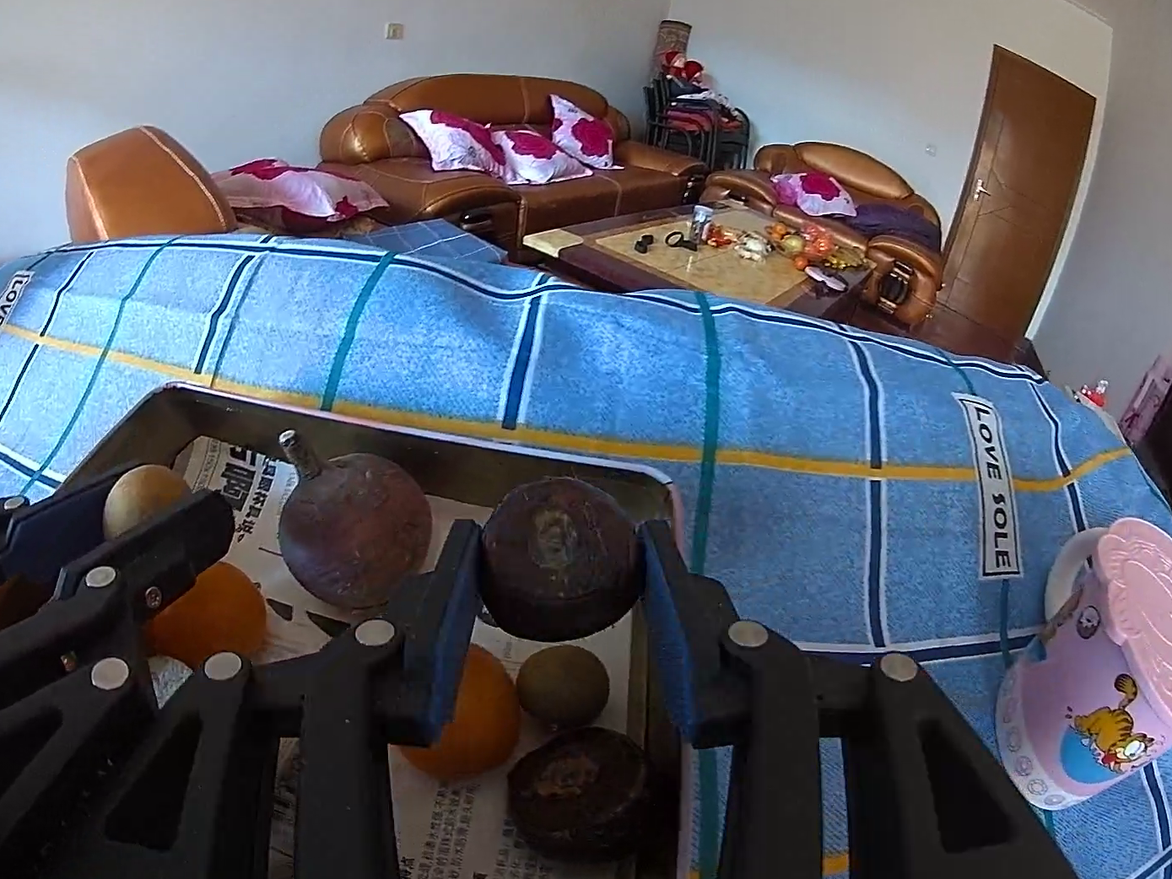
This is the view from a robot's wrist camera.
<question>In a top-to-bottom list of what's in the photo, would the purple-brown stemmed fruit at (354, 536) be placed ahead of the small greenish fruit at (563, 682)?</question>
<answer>yes</answer>
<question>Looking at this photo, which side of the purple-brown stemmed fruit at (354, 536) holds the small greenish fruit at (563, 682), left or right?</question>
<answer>right</answer>
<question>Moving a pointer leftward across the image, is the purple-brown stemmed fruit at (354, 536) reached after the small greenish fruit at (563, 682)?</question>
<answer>yes</answer>
